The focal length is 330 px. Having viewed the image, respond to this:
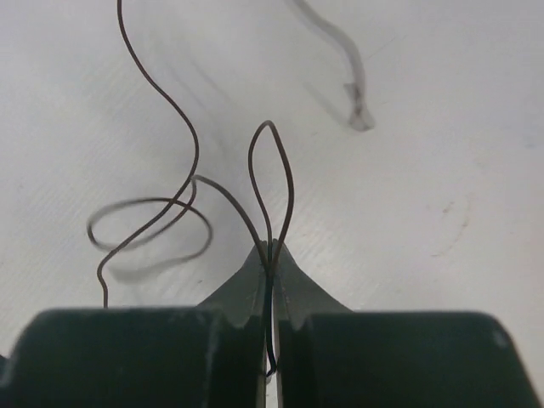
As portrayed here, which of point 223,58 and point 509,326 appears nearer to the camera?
point 223,58

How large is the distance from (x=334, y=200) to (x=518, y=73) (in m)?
0.141

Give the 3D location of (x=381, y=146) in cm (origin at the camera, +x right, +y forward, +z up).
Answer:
(6.5, 19.8, 3.7)

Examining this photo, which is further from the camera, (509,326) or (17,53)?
(509,326)

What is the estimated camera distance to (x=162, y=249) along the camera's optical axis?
0.187m

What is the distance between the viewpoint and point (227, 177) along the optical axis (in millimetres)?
188

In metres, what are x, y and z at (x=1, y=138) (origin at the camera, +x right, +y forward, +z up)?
(-0.141, 0.170, 0.036)

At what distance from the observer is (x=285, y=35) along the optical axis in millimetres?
183

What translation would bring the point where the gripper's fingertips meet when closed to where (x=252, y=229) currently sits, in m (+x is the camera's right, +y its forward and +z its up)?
(-0.011, 0.043, 0.005)

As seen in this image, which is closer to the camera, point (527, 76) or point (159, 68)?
point (159, 68)

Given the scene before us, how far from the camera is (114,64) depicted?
17.3 centimetres

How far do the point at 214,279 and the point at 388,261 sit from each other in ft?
0.351

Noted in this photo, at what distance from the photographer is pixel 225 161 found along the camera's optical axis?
18.7cm

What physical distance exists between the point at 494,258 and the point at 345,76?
15.3cm

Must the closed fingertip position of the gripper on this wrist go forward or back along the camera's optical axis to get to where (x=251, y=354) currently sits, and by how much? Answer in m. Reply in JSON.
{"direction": "back", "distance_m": 0.100}

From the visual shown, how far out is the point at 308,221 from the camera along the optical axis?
19.7cm

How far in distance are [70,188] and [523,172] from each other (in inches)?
10.79

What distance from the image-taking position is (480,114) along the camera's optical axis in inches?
8.05

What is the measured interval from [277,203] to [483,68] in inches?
5.96

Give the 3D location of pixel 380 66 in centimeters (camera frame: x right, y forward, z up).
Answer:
(6.3, 19.3, 8.3)

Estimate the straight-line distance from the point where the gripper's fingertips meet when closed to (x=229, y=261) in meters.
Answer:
0.051

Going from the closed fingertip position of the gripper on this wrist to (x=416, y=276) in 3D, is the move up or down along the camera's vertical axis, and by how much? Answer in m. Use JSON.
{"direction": "down", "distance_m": 0.026}

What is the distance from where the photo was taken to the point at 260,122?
18.7 centimetres

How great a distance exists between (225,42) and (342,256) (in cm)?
13.9

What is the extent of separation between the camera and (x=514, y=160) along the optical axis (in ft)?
0.693
